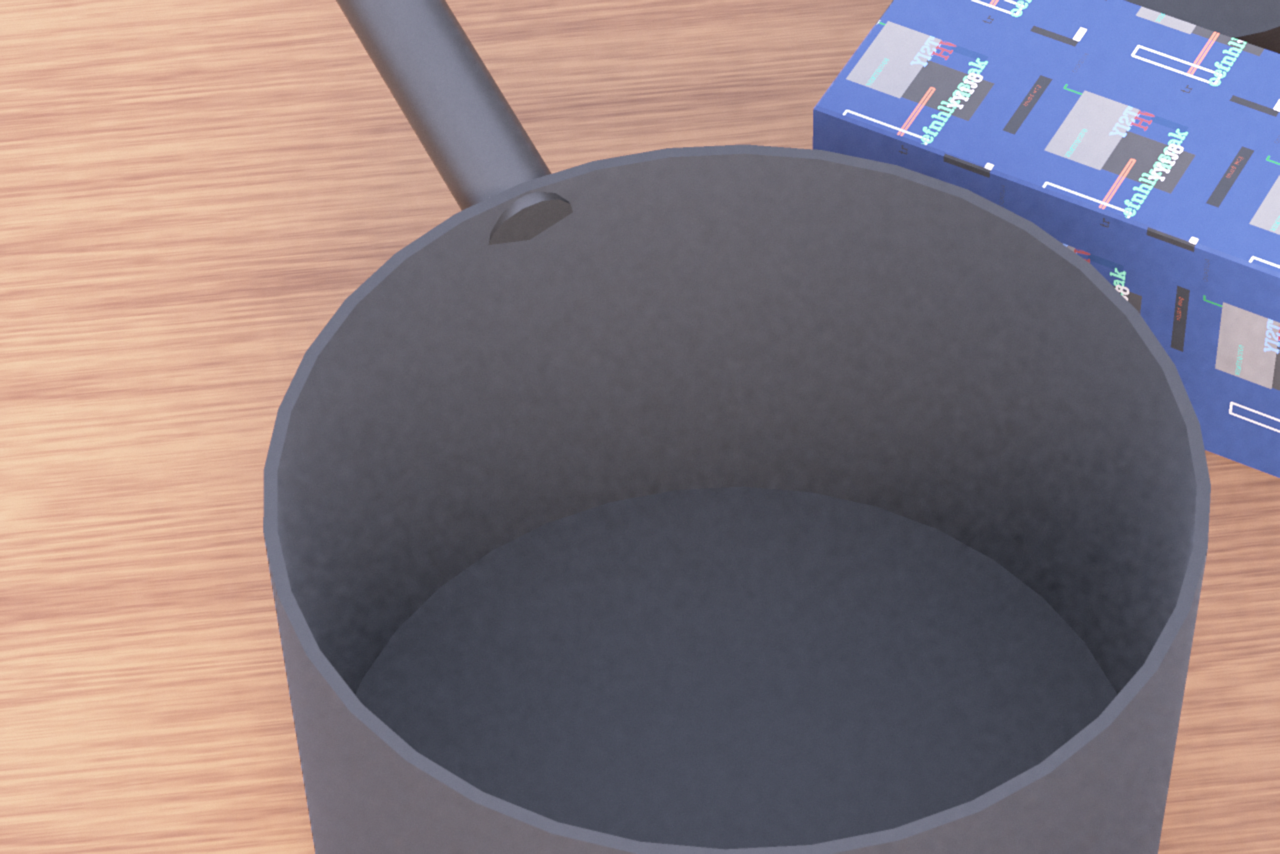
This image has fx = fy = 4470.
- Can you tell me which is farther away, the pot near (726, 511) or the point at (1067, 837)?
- The pot near (726, 511).
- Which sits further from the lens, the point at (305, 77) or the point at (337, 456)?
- The point at (305, 77).
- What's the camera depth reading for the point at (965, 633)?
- 1.058 m.
